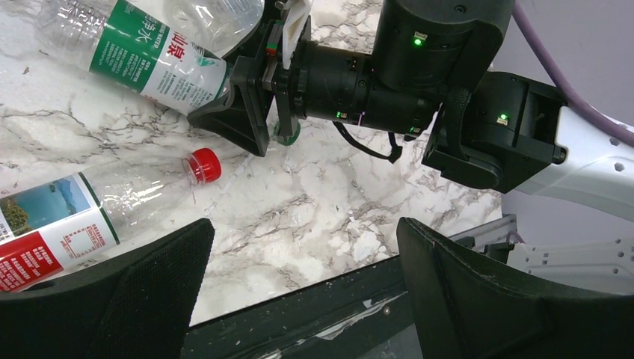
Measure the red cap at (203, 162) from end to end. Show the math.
True size ≈ 3.2 cm
Endpoints: (197, 149), (213, 181)
Size in the image = √((213 − 197)² + (181 − 149)²) = 36 px
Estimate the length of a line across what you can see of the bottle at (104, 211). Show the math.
True size ≈ 6.1 cm
Endpoints: (89, 168), (116, 245)
Size in the image = √((116 − 89)² + (245 − 168)²) = 82 px
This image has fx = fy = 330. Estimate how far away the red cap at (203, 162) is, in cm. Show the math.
Distance from the camera = focal length × true size / size in the image = 330 × 3.2 / 36 = 29.3 cm
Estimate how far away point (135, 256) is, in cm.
9.5
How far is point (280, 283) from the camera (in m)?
0.391
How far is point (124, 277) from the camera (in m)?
0.081
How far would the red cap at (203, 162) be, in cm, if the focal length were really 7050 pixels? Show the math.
Distance from the camera = focal length × true size / size in the image = 7050 × 3.2 / 36 = 626.7 cm
